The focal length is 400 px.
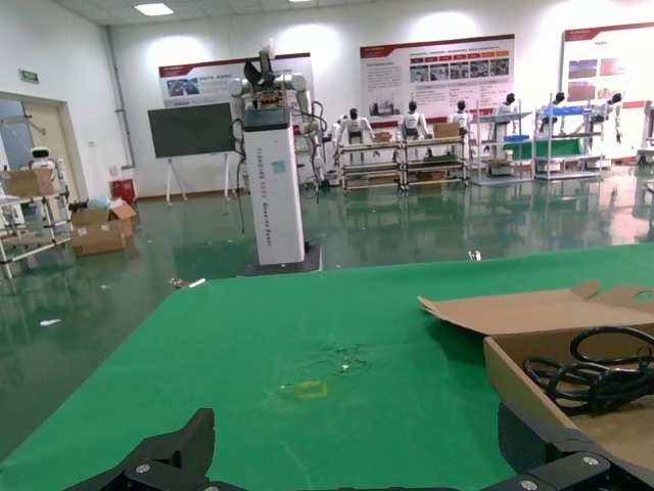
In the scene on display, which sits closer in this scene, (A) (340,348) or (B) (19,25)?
(A) (340,348)

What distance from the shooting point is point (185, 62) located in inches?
251.26

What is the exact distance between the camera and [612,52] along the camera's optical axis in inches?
235.59

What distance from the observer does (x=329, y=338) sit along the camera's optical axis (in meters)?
0.636

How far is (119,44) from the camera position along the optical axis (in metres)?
6.436

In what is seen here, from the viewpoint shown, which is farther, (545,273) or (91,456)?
(545,273)

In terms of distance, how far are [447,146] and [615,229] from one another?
110.27 inches

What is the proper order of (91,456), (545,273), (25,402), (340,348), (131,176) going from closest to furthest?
(91,456)
(340,348)
(545,273)
(25,402)
(131,176)

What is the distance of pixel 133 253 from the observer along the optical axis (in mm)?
4025

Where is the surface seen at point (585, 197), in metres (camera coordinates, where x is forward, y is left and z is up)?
(4.502, -2.957, 0.516)

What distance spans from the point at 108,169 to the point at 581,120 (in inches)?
284.76

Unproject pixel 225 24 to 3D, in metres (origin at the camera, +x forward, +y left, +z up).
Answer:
(6.268, 1.558, 3.455)

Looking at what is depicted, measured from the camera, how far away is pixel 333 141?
5.994m

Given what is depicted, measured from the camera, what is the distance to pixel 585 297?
26.41 inches

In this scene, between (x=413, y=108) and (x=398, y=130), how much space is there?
59.9 cm

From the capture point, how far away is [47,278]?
3522mm

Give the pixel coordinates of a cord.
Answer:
(593, 373)

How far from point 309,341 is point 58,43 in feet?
22.460
